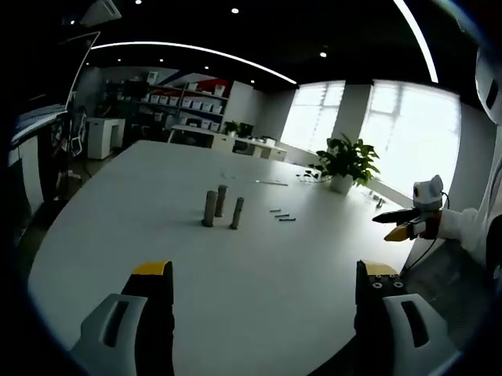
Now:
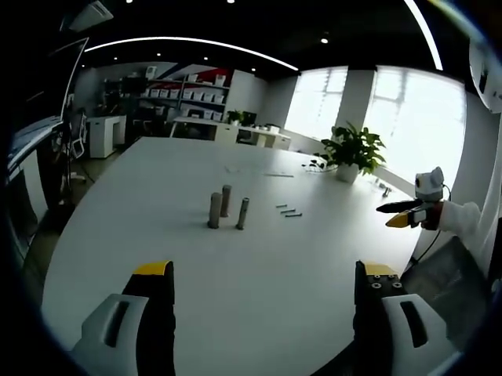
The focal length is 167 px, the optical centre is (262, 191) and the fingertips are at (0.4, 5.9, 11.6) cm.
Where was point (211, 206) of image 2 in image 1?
[206, 204]
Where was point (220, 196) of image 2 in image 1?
[215, 194]
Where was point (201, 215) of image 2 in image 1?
[196, 214]
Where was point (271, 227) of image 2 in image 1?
[265, 230]
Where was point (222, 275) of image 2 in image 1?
[216, 271]
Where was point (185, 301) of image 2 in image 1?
[183, 299]
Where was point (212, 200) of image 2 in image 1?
[208, 198]
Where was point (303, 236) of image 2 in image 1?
[298, 240]
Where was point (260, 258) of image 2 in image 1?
[254, 257]
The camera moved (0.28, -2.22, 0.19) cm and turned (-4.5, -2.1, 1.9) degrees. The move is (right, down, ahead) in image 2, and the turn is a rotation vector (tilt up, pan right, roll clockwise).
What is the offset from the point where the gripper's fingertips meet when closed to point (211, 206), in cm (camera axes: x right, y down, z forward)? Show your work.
In image 1: (206, 204)
Lens distortion: small
With the camera's turn undone = (206, 204) rotated by (4.5, 2.1, -1.9) degrees = (213, 193)
Shift in y = 193 - 206 = -13 px
Pixels from centre = 193 - 191 = 2 px
Depth = (focal length × move down - pixels from centre × move ahead) / shift = (167 × (-2.22) - 2 × 0.19) / (-13) = (-370.74 - 0.38) / (-13) = -371.12 / (-13) = 28.5 cm
Right of the camera ≈ -9.0 cm
Down from the camera ≈ 2.6 cm
Offset = (right, down, depth) - fingertips = (-9.0, 2.6, 28.5) - (0.4, 5.9, 11.6) = (-9.4, -3.3, 16.9) cm
Would closing now pinch that exact spot? no
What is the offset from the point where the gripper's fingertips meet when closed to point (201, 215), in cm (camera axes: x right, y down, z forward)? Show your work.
In image 1: (196, 214)
Lens distortion: small
With the camera's turn undone = (196, 214) rotated by (4.5, 2.1, -1.9) degrees = (204, 203)
Shift in y = 203 - 215 = -12 px
Pixels from centre = 203 - 191 = 12 px
Depth = (focal length × move down - pixels from centre × move ahead) / shift = (167 × (-2.22) - 12 × 0.19) / (-12) = (-370.74 - 2.28) / (-12) = -373.02 / (-12) = 31.1 cm
Right of the camera ≈ -11.9 cm
Down from the camera ≈ 4.7 cm
Offset = (right, down, depth) - fingertips = (-11.9, 4.7, 31.1) - (0.4, 5.9, 11.6) = (-12.3, -1.2, 19.5) cm
Would closing now pinch that exact spot? no
